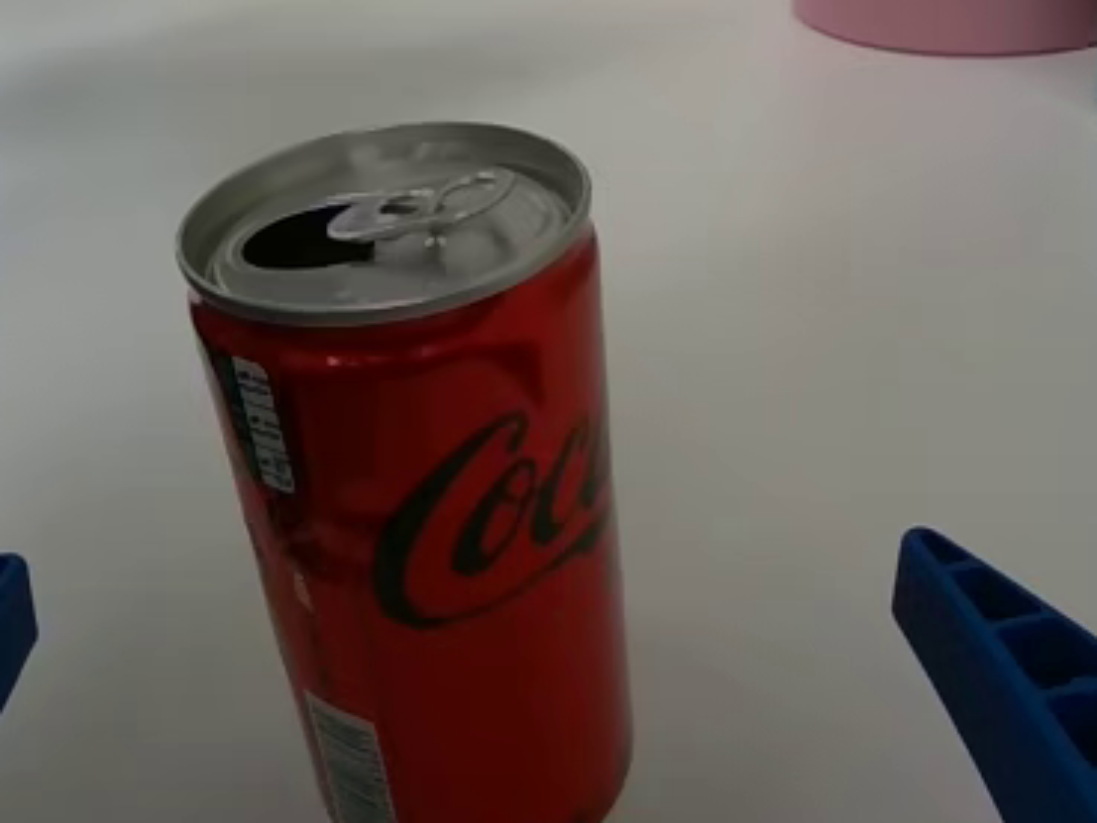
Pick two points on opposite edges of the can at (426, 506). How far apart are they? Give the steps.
Actual span ≈ 4.7 cm
Edge pixels: (248, 526), (611, 486)
Apparent span = √((611 - 248)² + (526 - 486)²) = 365 px
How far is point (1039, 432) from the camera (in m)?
0.24
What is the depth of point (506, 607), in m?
0.15
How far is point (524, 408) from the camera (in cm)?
13.5
